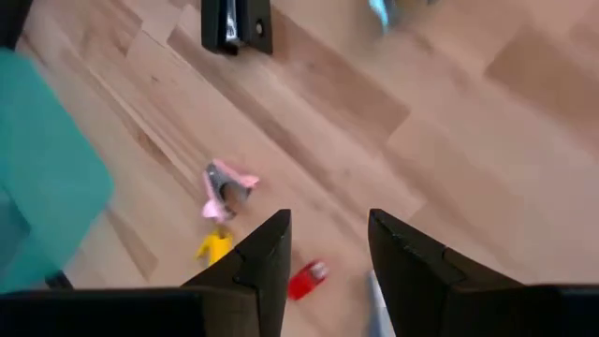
I need to line up with the pink staple remover at (221, 177). How far sideways? (in inches) Format: JSON Use signs: + is left. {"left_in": 3.3}
remaining fingertip advance to the pink staple remover at (221, 177)? (in inches) Format: JSON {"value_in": 5.9}
